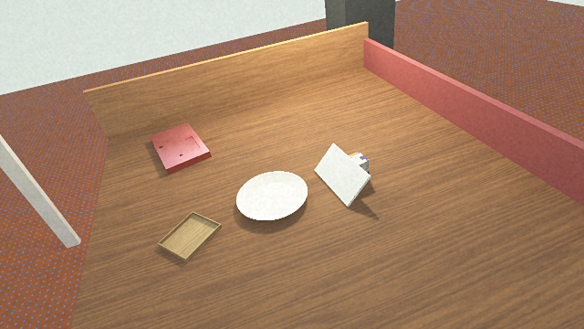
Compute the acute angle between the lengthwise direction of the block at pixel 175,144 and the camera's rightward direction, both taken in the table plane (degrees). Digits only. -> 59
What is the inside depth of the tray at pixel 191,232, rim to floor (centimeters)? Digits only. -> 0.9
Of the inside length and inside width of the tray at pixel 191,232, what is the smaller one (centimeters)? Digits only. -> 8.4
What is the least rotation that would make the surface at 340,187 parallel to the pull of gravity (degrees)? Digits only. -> 45
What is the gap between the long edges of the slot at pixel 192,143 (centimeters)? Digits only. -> 2.2
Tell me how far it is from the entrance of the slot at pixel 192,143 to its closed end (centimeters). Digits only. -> 0.5
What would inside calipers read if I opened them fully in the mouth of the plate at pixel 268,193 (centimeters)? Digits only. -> 15.6
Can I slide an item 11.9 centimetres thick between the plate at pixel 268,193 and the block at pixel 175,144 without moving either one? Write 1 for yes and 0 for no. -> 1
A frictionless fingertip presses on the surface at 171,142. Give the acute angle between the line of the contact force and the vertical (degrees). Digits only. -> 0
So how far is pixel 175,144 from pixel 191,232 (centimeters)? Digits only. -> 36.0
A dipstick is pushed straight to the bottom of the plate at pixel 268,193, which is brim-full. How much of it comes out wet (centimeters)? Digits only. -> 1.4
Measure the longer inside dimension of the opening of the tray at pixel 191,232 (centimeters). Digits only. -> 9.8
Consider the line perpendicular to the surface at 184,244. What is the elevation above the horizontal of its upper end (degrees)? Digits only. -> 90
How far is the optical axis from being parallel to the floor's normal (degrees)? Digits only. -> 53
